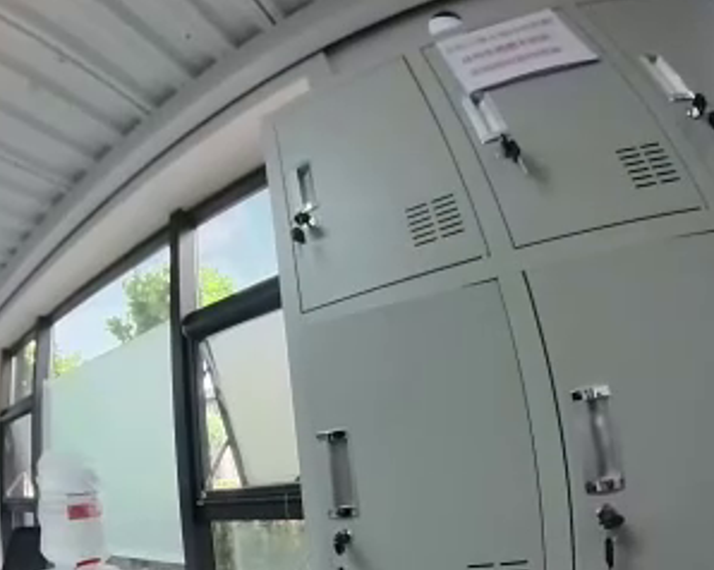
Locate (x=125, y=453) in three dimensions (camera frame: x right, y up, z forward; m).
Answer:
(-1.220, -0.844, 1.511)

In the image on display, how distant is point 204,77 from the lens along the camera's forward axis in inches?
60.78

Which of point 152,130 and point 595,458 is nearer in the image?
point 595,458

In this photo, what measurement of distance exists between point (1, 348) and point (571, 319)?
160.17 inches

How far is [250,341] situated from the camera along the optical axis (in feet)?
4.954

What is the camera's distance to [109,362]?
1.796 m

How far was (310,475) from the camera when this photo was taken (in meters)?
0.393

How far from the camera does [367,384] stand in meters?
0.431

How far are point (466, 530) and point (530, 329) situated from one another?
233mm

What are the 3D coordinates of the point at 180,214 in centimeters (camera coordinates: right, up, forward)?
(-90.9, 41.9, 184.4)

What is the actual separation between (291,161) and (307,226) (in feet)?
0.485

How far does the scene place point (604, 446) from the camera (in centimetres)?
33.1

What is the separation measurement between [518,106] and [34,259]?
8.695 ft

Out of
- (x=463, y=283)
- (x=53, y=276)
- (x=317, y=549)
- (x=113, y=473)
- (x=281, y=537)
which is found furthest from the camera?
(x=53, y=276)

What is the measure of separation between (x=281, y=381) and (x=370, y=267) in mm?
1021

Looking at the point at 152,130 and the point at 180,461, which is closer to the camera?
the point at 180,461

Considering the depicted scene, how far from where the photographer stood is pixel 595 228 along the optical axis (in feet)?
1.412

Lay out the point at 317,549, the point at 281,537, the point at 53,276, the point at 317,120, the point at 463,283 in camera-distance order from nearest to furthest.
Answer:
the point at 317,549, the point at 463,283, the point at 317,120, the point at 281,537, the point at 53,276

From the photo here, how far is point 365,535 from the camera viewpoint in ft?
1.142

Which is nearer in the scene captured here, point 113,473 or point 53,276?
point 113,473

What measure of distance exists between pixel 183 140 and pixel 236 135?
0.872ft

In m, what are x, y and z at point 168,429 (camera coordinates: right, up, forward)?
(-0.886, -0.655, 1.459)

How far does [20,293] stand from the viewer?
1.987 metres
